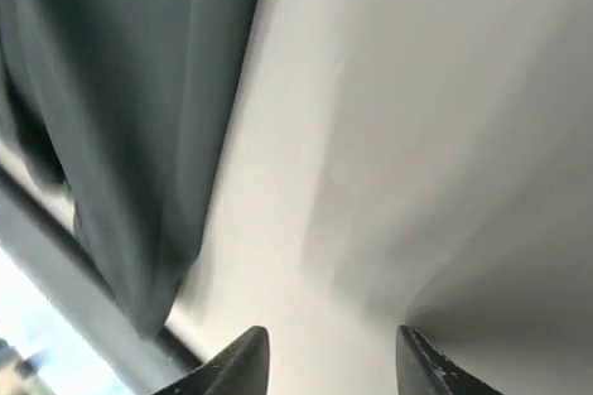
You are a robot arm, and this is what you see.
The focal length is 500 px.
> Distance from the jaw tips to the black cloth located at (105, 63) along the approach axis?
0.089 m forward.
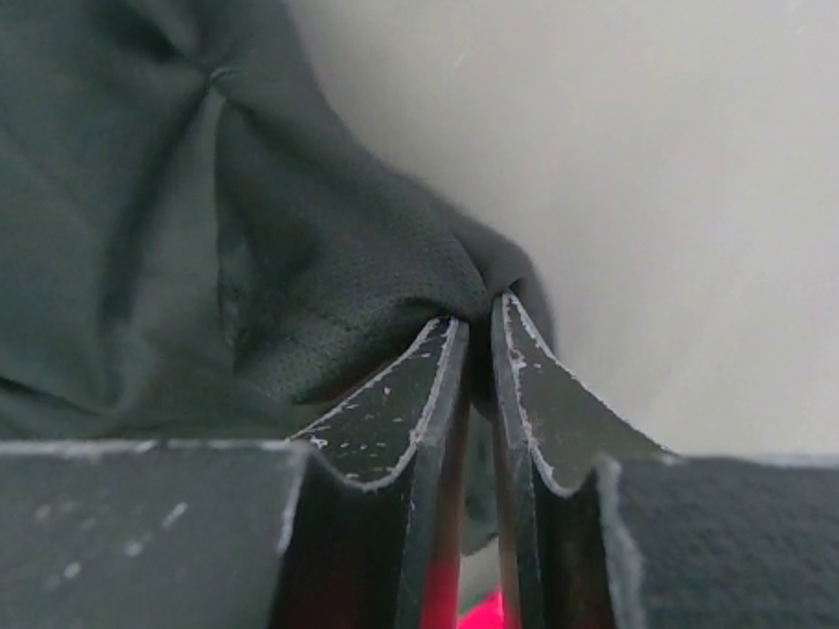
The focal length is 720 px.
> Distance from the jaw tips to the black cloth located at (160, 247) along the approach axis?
0.072 m forward.
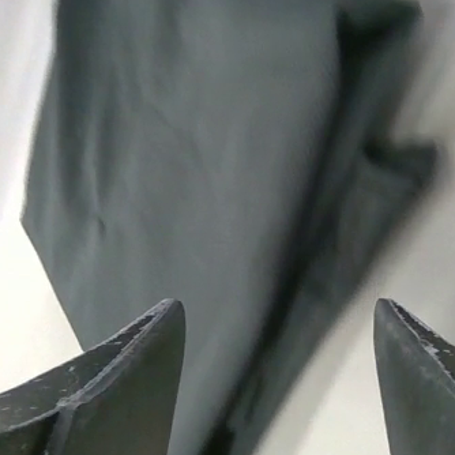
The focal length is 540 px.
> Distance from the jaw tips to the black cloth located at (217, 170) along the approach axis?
0.074 m forward.
